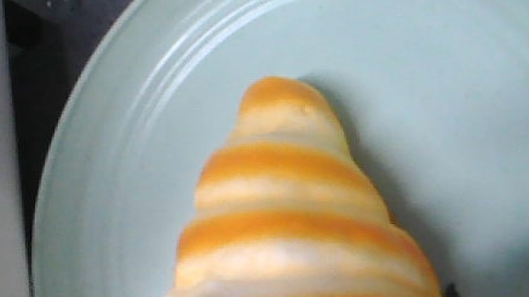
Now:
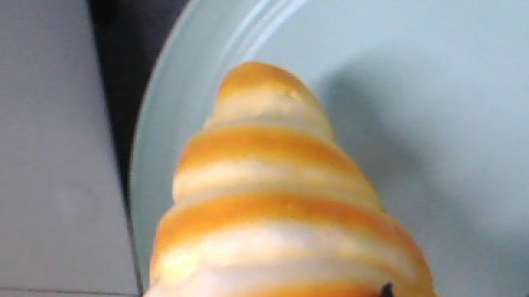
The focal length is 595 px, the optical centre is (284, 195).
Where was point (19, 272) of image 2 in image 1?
out of view
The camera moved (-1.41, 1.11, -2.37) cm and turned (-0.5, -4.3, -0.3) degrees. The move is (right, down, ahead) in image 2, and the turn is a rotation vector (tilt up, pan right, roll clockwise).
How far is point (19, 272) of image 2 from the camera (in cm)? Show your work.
Match in image 1: out of view, so can't triangulate
Estimated depth ≈ 18.8 cm
